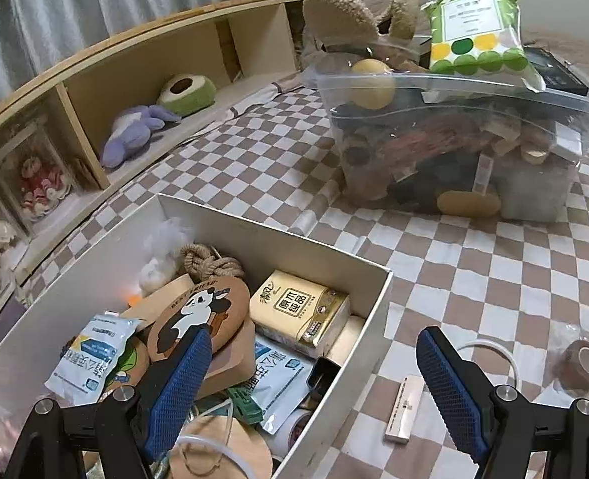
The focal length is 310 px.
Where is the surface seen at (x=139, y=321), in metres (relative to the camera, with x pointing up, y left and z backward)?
(-0.068, 0.132, -0.232)

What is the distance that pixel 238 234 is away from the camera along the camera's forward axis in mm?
270

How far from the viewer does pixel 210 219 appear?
0.280 m

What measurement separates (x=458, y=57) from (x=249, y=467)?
0.375 metres

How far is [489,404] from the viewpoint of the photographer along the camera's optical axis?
0.062 m

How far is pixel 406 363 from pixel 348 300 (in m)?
0.086

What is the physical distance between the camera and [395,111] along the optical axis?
310 millimetres

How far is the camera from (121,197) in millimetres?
539

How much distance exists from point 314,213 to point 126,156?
48.4cm

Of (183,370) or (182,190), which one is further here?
(182,190)

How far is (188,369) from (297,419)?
121mm

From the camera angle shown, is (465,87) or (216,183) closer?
(465,87)

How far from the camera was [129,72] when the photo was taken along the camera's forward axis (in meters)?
0.695

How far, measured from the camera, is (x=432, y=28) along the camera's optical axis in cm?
26.4

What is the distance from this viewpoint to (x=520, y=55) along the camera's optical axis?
0.186 meters

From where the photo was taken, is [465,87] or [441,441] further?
[465,87]

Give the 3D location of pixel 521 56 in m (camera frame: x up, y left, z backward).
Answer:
(0.170, -0.200, -0.186)

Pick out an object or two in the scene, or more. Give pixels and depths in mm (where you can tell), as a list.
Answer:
- yellow tissue pack [300, 309]: 226 mm
- white container [327, 409]: 144 mm
- small black box [323, 377]: 183 mm
- wooden shelf [122, 53]
- small white stick-shaped box [406, 409]: 198 mm
- brown tape roll [583, 362]
